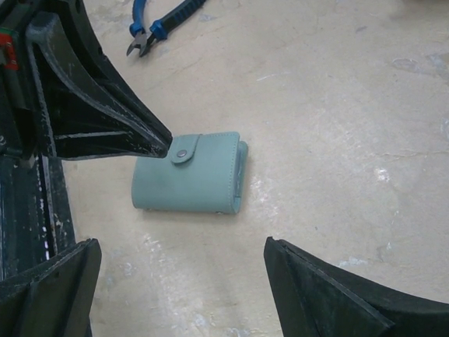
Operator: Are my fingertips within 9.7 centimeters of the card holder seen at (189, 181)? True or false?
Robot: False
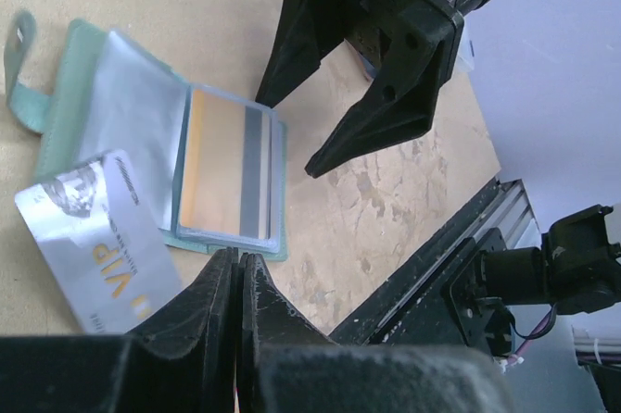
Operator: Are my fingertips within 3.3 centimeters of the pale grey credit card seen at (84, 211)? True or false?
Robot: False
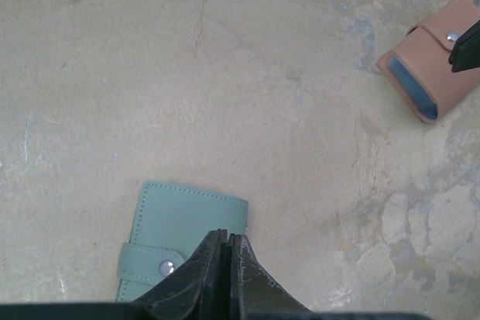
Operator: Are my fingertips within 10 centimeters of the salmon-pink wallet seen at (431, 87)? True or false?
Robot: False
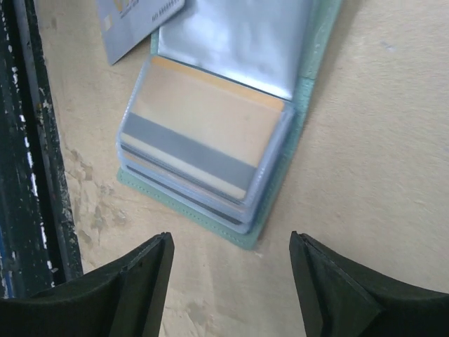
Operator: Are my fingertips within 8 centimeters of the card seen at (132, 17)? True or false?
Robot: False
